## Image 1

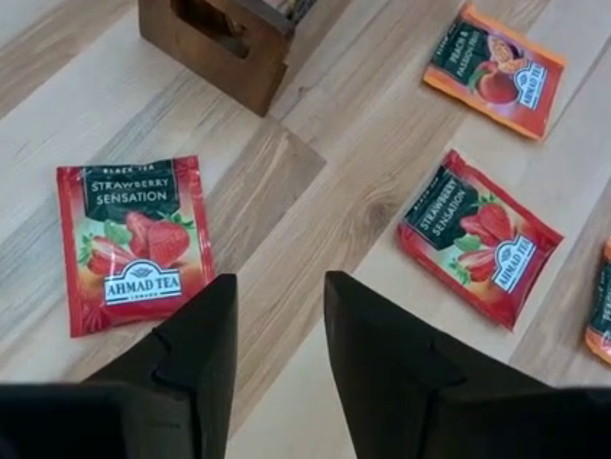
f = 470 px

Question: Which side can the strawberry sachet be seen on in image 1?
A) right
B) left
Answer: B

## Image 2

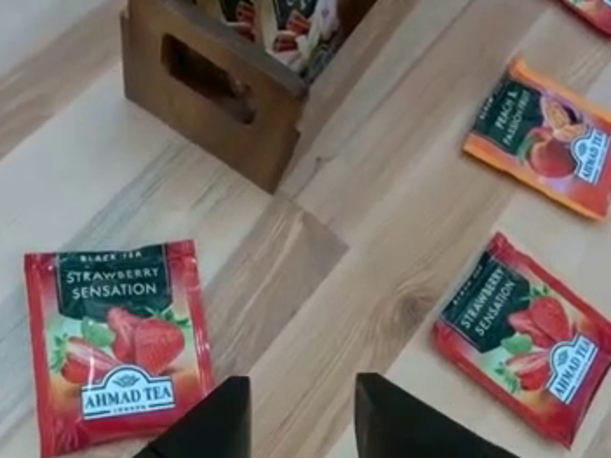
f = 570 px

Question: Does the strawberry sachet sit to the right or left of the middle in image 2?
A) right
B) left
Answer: A

